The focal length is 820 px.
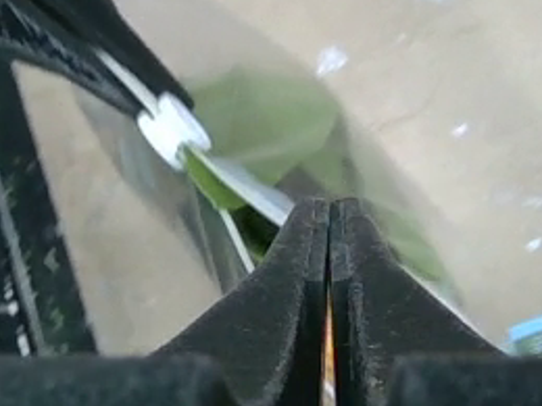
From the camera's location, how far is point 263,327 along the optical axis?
0.289ft

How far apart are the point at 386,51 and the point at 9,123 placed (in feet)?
0.773

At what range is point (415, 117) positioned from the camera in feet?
1.437

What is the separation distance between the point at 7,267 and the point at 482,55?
29.3 cm

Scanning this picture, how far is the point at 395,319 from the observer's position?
9.0 cm

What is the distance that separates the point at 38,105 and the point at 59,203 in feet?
0.221

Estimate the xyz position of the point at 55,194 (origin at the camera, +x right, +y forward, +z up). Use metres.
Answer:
(-0.124, 0.486, 0.006)

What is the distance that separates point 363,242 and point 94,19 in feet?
0.306

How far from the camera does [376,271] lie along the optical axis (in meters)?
0.105

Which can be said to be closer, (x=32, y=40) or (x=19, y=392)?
(x=19, y=392)

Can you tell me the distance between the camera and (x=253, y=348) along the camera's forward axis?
0.271 ft

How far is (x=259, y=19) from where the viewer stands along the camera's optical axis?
479mm

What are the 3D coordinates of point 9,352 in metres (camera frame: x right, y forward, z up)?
(-0.142, 0.467, -0.081)

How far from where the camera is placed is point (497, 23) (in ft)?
1.438

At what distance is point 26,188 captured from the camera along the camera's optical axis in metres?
0.498

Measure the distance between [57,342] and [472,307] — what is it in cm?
22.6

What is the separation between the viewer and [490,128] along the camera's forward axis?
16.71 inches

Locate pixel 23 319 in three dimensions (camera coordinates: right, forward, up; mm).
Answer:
(-136, 473, -64)

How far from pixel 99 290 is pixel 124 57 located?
0.294 m
